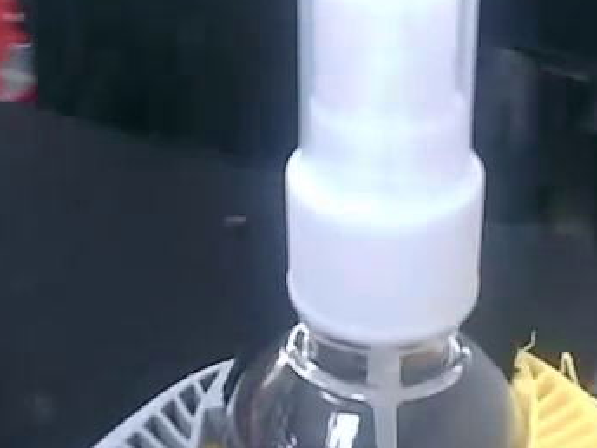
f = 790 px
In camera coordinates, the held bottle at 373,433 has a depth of 93 millimetres.
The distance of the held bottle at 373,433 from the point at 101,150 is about 410 millimetres.
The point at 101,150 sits 477 millimetres from the camera.
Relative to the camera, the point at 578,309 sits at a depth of 409 millimetres.
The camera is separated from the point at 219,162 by 483 millimetres.
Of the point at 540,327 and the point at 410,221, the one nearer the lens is the point at 410,221.
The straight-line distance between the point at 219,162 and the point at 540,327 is 213 millimetres.
